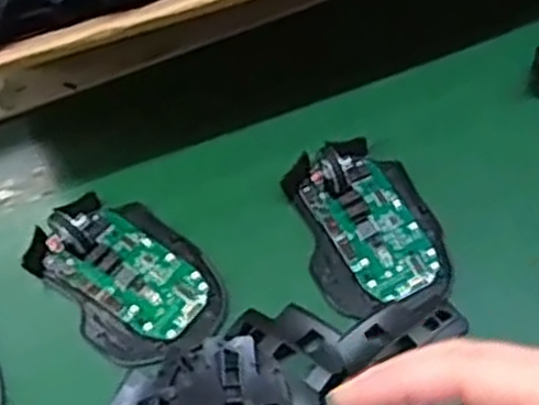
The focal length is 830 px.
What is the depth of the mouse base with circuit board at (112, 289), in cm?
44.6
